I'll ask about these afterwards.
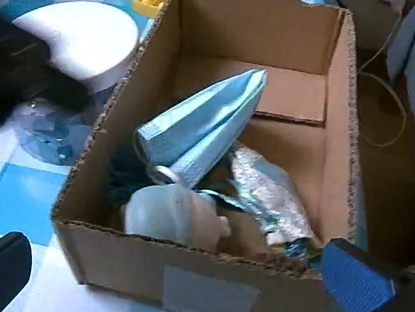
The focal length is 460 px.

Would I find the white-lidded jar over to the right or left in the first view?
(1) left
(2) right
(1)
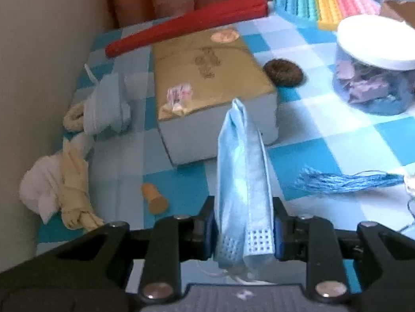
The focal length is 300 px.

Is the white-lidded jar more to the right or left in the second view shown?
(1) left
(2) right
(2)
